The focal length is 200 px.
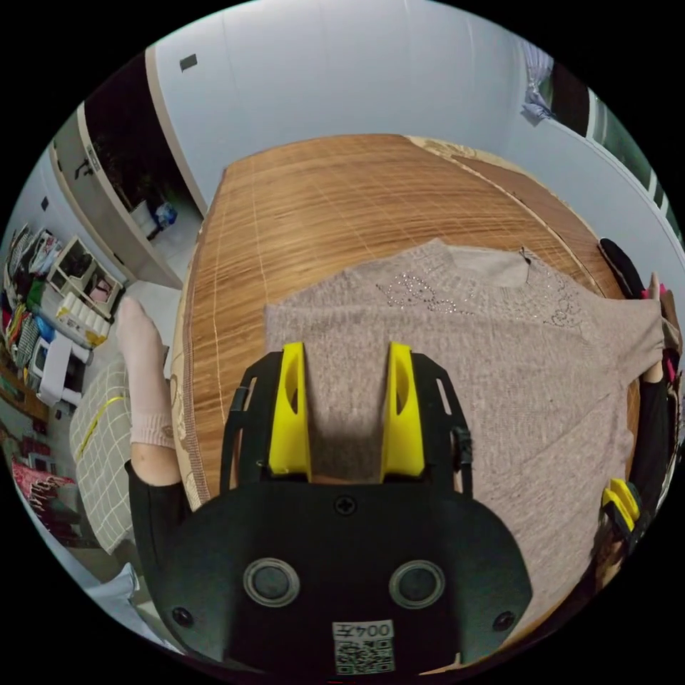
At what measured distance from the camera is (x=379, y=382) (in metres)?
0.192

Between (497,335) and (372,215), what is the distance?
29.6cm

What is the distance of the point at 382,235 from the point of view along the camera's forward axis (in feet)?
0.979

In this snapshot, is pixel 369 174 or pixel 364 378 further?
pixel 369 174

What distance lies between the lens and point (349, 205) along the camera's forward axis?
0.350 m

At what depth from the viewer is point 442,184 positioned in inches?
16.20

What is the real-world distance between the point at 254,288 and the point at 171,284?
1.632m

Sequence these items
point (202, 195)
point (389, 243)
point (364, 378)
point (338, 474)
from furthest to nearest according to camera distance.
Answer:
point (202, 195) > point (389, 243) > point (364, 378) > point (338, 474)

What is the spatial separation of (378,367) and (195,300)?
0.291 metres

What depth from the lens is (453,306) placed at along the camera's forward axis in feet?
0.752

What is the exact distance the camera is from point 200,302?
0.839 feet

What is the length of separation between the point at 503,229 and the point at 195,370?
2.066ft

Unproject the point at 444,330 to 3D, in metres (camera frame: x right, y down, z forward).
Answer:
(0.112, -0.022, 0.215)

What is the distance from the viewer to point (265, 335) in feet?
0.747

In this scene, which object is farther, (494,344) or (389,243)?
(389,243)

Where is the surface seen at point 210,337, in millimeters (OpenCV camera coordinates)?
(-179, -15, 230)

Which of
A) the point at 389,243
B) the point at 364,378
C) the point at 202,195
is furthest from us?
the point at 202,195

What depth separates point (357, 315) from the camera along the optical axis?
0.219 meters

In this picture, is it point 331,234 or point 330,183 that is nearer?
point 331,234

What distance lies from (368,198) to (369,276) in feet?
0.861

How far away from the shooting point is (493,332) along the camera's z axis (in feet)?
0.696

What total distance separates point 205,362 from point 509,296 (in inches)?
17.07

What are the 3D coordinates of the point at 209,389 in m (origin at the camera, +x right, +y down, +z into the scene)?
(-0.161, 0.046, 0.202)
